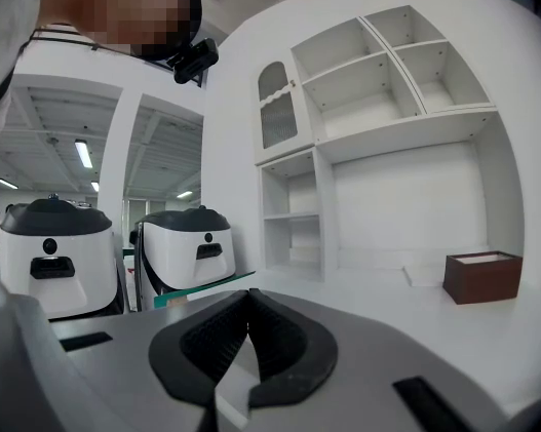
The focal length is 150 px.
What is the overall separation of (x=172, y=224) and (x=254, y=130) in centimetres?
61.2

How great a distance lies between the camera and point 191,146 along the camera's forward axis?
2.54 meters

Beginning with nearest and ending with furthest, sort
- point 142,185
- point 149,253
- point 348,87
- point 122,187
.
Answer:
1. point 348,87
2. point 149,253
3. point 122,187
4. point 142,185

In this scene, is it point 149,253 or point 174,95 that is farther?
point 174,95

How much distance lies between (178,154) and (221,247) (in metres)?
2.88

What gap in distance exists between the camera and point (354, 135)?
18.52 inches

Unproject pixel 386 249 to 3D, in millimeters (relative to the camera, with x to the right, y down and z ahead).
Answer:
(497, 143, 589)

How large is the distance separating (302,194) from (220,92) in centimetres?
150.3

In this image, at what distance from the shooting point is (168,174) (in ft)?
11.96

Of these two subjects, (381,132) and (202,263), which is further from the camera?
(202,263)

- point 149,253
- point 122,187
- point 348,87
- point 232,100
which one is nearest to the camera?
point 348,87

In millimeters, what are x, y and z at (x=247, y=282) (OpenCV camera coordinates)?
(-79, 245, 537)

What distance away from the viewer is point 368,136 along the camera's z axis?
46.9cm

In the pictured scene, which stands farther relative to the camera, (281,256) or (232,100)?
(232,100)

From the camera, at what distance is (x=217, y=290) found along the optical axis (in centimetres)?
45.2

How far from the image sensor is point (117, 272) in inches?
18.78

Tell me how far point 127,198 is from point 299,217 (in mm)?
6674

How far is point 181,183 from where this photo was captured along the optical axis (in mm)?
4432

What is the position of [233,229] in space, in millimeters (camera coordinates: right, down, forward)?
(-283, 104, 1167)

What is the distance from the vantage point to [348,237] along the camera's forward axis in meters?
0.69

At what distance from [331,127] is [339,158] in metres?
0.21

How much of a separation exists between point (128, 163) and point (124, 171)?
258.5 cm

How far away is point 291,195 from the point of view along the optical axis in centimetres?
87.8
